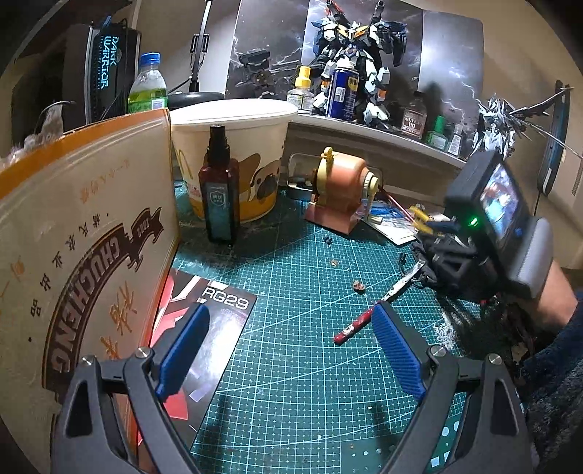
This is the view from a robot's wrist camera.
Where in the image do you see the dark spray bottle, and how far from the camera (in cm)?
=> 219,190, 21 centimetres
How far into the scene is the green cutting mat at 292,277, counting from the camera? No need to be exact.
=> Approximately 23 centimetres.
Tell me whether the point at 448,356 is closer to the camera than the pug-print tub at 237,153. (Y/N)
=> Y.
